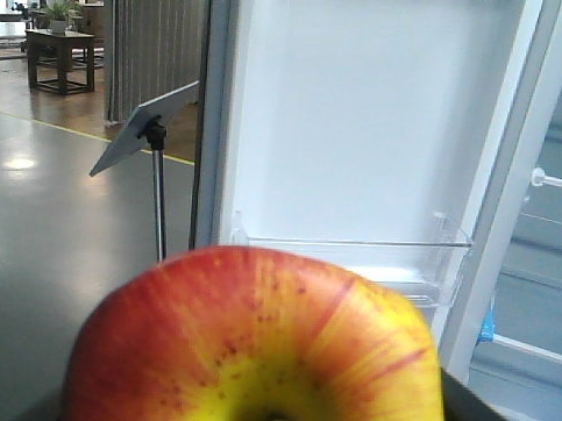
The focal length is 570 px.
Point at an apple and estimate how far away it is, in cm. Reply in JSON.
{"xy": [253, 407], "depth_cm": 9.2}
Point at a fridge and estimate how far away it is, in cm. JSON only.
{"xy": [403, 142], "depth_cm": 66.4}
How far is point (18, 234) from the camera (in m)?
3.161
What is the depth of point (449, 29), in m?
0.619
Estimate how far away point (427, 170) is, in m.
0.686
